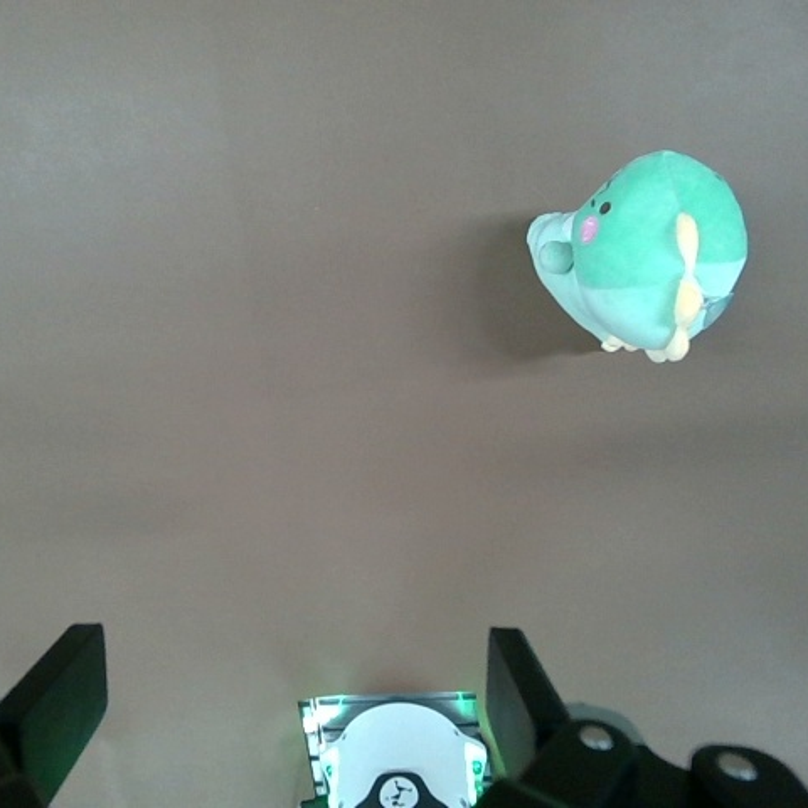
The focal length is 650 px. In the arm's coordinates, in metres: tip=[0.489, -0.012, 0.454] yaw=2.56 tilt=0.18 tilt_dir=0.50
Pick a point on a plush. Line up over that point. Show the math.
Plush: pixel (642, 265)
Spot straight below the gripper: (370, 336)
Error right in the picture ≈ 0.175 m
Error up in the picture ≈ 0.074 m
Picture right, in the arm's axes = (cos(yaw), sin(yaw)) = (cos(2.56), sin(2.56)) = (-0.836, 0.549)
Picture up, in the arm's axes = (-sin(yaw), cos(yaw)) = (-0.549, -0.836)
Move = error right · picture right + error up · picture up = 0.175 · (-0.836, 0.549) + 0.074 · (-0.549, -0.836) = (-0.187, 0.034) m
Target = tip + move = (0.489, -0.012) + (-0.187, 0.034) = (0.302, 0.022) m
Distance to move = √((-0.187)² + 0.034²) = 0.190 m
Lined up before moving (within 0.02 m)? 0.190 ≥ 0.02, so no
